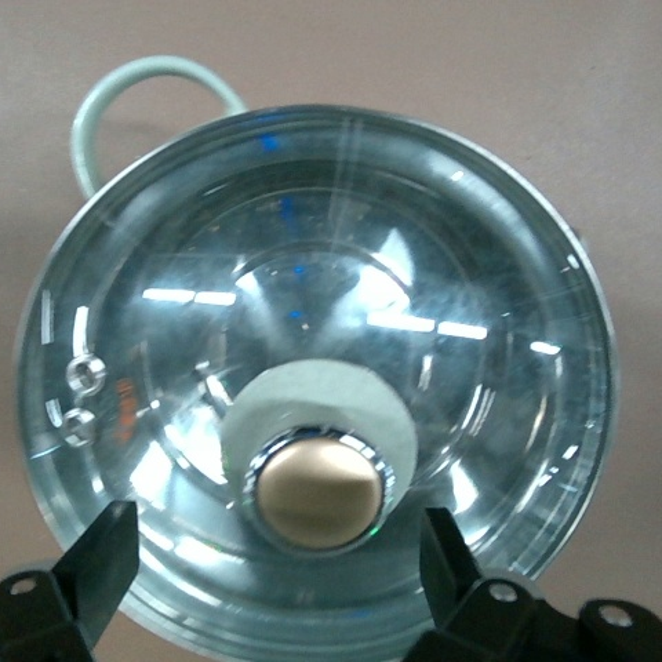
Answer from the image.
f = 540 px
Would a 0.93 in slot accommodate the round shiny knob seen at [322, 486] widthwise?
No.
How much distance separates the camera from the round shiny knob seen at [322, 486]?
The distance between the lens and the round shiny knob seen at [322, 486] is 0.155 m.
